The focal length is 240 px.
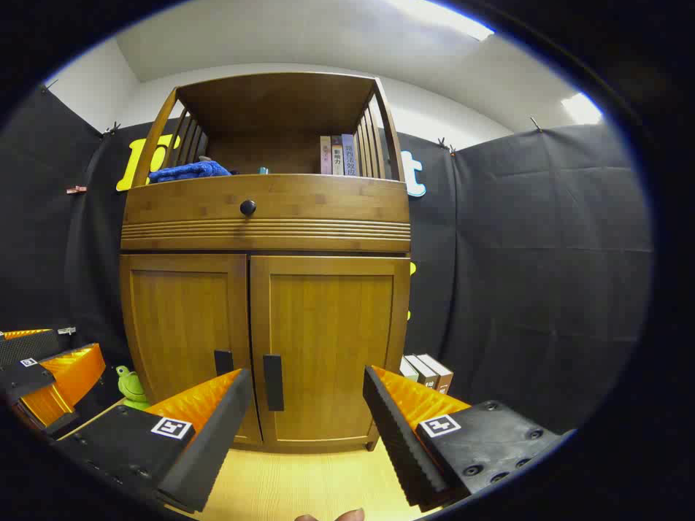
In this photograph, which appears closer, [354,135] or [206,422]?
[206,422]

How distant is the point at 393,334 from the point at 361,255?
17.1 centimetres

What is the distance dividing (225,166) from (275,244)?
0.59 meters

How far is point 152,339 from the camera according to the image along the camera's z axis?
0.30 m

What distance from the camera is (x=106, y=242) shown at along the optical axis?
21.25 inches

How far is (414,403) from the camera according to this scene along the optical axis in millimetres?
92

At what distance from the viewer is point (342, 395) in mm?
384

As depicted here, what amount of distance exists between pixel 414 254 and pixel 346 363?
2.687 ft

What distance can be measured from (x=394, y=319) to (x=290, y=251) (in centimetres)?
22.5

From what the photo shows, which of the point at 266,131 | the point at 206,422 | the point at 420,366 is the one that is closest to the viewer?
the point at 206,422

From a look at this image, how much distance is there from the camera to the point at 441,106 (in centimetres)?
131.0

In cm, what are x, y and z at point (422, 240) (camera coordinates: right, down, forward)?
(37.2, -11.1, 111.3)

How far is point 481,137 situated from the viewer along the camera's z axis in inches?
54.66

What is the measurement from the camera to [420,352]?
1139mm

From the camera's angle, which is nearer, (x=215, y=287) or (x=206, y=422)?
(x=206, y=422)

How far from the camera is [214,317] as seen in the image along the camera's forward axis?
1.097 ft

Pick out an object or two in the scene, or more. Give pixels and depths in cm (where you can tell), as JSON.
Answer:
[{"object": "blue cloth", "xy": [187, 171], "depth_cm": 35.9}, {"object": "round dark knob", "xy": [248, 206], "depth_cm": 33.6}, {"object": "brown wooden double-door shoe cabinet", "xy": [263, 317], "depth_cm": 35.2}, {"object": "pale yellow floor", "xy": [304, 479]}]

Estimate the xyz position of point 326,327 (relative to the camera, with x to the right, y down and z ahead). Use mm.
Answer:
(-32, 127, 376)
